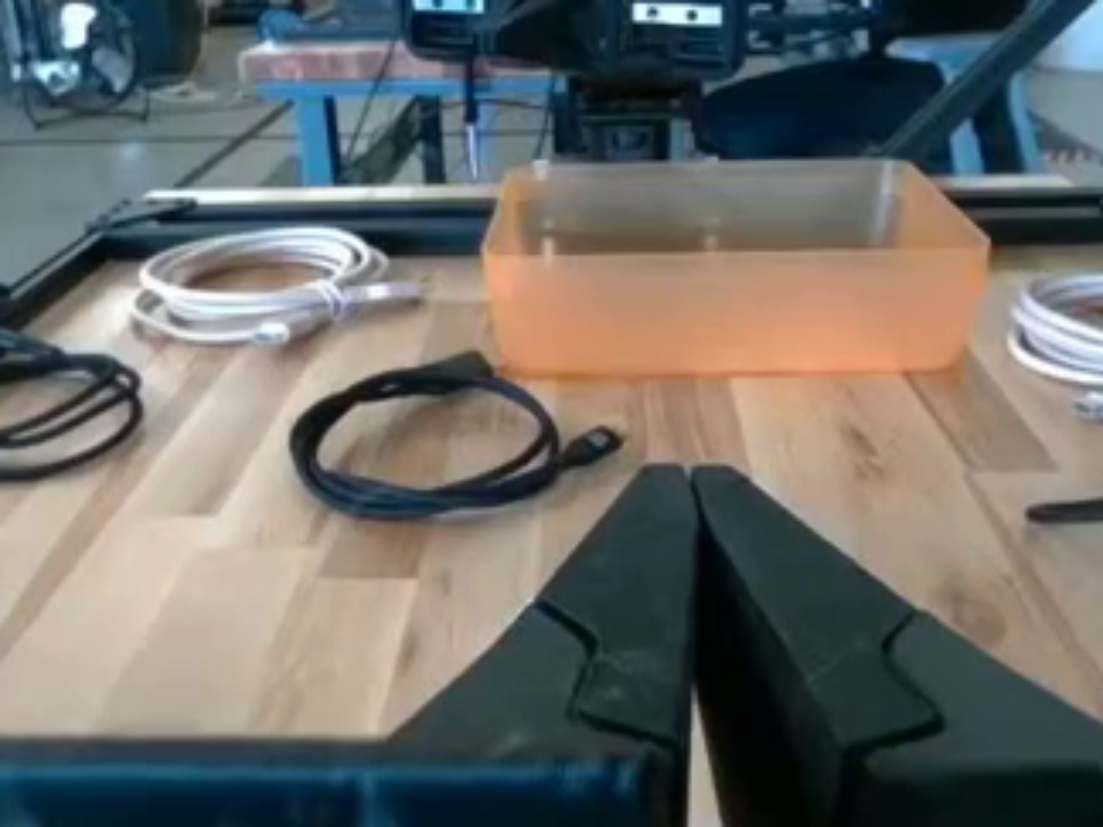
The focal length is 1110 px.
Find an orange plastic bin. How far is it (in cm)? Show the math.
Position in the image: (668, 267)
Opposite edges: (485, 267), (985, 267)
Size in the image = 985 - 485 = 500 px
Physical size ~ 24.3 cm
Depth = focal length * physical size / size in the image = 1110 * 24.3 / 500 = 53.9 cm
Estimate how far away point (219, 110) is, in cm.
461.9
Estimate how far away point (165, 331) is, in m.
0.64
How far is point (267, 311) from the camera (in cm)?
63.4
